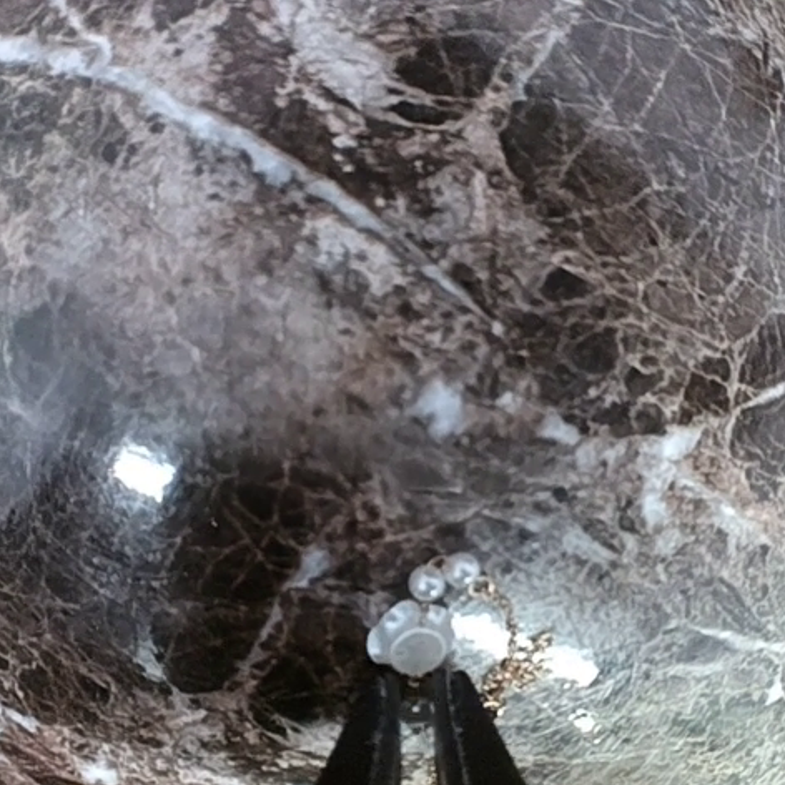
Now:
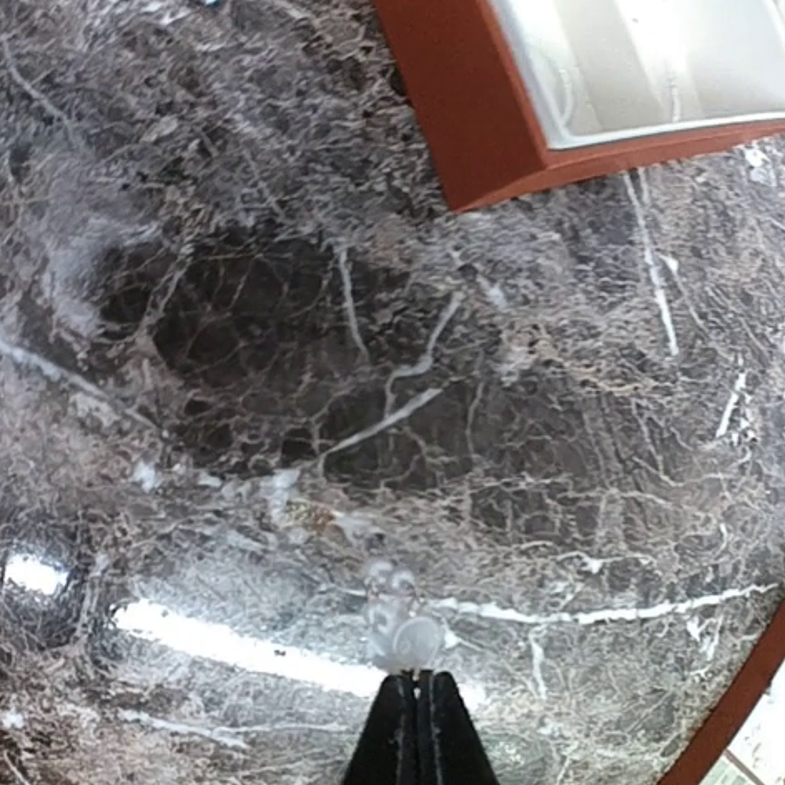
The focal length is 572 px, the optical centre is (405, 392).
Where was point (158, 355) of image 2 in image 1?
[507, 169]
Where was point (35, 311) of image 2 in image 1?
[253, 46]
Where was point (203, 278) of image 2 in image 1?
[598, 54]
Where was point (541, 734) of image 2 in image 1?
out of view
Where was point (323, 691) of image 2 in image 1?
[608, 765]
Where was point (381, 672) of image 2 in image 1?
[687, 738]
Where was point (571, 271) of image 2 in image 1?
out of view
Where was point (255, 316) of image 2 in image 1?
[678, 144]
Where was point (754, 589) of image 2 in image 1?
out of view
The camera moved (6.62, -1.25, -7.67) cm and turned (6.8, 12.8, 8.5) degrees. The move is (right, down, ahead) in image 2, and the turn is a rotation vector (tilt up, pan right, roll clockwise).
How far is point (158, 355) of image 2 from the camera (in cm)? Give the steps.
Match in image 1: (507, 169)
Lens distortion: too large to triangulate
Depth ≈ 16.0 cm
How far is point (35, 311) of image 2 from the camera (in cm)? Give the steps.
Match in image 1: (253, 46)
Lens distortion: too large to triangulate
Depth ≈ 14.4 cm
